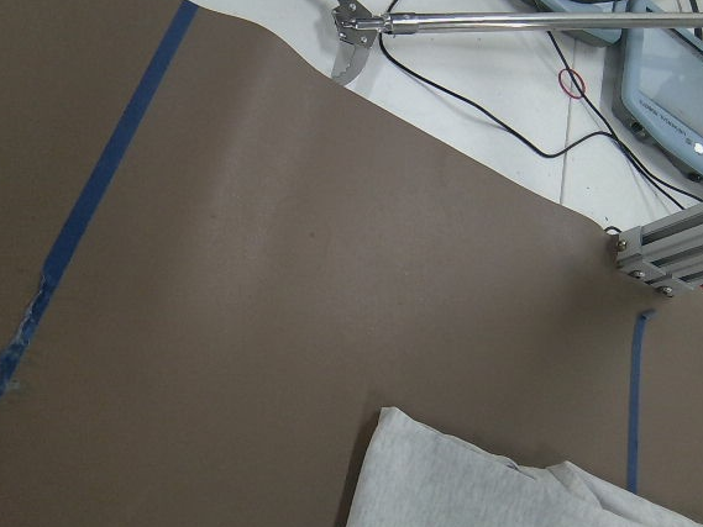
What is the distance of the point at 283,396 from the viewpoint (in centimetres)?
31.3

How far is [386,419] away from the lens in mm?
330

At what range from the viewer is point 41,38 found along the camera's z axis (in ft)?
1.022

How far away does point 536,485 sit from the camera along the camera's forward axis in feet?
1.208

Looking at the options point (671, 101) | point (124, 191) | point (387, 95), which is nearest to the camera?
point (124, 191)

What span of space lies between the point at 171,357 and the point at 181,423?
0.111ft

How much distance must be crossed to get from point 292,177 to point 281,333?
0.100 meters

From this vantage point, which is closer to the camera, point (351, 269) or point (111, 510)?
point (111, 510)

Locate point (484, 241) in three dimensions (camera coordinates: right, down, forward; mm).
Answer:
(96, -16, 416)

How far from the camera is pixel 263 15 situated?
523mm

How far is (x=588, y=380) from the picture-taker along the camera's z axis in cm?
42.0

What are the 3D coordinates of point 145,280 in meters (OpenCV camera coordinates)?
(-0.108, 0.009, 0.297)

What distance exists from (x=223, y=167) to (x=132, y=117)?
0.056 metres

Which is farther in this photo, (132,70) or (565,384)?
(565,384)

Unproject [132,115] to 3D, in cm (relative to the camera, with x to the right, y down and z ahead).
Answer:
(-12.3, -8.4, 32.2)

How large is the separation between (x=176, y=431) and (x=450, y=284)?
0.656 feet

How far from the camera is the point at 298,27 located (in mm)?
536

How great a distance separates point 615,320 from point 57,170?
0.401 meters

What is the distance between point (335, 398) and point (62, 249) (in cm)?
16.5

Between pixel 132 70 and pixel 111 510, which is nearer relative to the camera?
pixel 111 510

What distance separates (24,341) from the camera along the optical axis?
264mm

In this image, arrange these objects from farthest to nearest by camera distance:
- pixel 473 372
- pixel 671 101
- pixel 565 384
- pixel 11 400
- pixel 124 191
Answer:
pixel 671 101 → pixel 565 384 → pixel 473 372 → pixel 124 191 → pixel 11 400

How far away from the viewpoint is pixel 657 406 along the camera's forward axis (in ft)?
1.457
